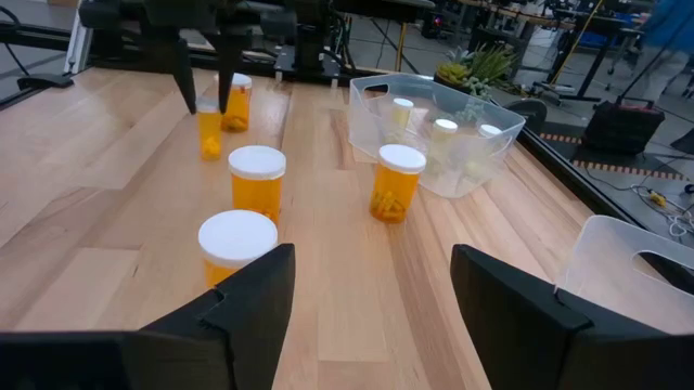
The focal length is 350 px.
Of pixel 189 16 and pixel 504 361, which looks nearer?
pixel 504 361

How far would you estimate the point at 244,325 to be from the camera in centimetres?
6.5

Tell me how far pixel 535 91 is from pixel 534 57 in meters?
0.357

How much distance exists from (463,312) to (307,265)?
0.689ft

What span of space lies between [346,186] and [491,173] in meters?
0.194

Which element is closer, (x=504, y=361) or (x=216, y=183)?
(x=504, y=361)

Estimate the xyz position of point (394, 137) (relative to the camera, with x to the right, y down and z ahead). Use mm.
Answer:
(58, -73, 427)

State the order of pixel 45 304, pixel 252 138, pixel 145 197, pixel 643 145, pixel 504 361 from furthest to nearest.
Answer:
pixel 643 145
pixel 252 138
pixel 145 197
pixel 45 304
pixel 504 361

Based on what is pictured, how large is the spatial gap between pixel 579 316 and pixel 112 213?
1.160 feet

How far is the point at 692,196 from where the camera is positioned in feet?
7.091

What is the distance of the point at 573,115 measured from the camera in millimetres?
3246

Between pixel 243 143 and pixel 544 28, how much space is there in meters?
3.889

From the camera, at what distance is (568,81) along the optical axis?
138.63 inches

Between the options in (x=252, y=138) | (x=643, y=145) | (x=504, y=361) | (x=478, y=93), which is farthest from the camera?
(x=643, y=145)

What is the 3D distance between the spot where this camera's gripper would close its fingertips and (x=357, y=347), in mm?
156

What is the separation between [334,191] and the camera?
39.0 cm

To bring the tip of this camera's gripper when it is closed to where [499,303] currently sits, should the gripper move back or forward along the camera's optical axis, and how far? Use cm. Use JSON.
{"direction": "back", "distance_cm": 3.0}

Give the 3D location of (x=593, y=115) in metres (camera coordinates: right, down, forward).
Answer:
(1.770, -0.585, 2.484)

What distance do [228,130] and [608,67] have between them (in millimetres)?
4453

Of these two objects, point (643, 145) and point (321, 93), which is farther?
point (643, 145)

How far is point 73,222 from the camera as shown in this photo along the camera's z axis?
306 millimetres

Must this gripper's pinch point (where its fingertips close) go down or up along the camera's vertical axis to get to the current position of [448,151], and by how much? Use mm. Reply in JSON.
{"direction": "up", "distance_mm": 69}

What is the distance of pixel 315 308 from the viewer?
26.2 cm

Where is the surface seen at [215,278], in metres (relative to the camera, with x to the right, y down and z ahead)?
(-0.077, 0.048, 0.207)

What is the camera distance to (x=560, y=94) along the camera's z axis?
3.441 m

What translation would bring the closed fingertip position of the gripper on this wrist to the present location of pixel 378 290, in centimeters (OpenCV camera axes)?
(1.6, 5.7, 17.3)

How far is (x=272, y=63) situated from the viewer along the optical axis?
2.260 feet
